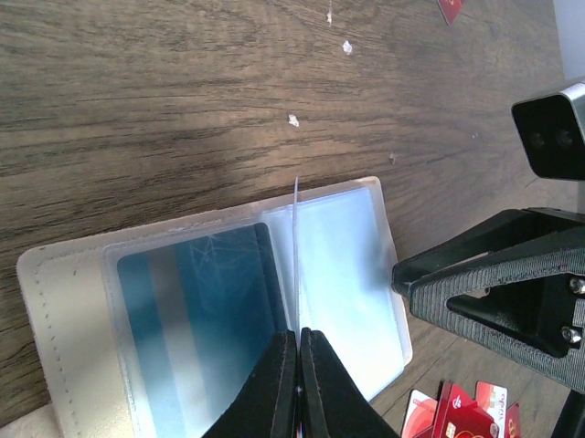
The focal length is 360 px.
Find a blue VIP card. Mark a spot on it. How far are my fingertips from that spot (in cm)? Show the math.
Where the fingertips would meet: pixel (298, 352), depth ≈ 9.5 cm
Blue VIP card: pixel (202, 298), depth ≈ 11.9 cm
Ahead = object depth - fingertip depth = 11.9 - 9.5 = 2.4 cm
Right of the fingertips ≈ -3.2 cm
Down from the fingertips ≈ -0.9 cm
Total distance = √(ahead² + right² + down²) = √(2.4² + (-3.2)² + (-0.9)²) = 4.1 cm
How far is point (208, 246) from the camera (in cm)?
12.4
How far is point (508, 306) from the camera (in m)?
0.172
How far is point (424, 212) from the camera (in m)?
0.230
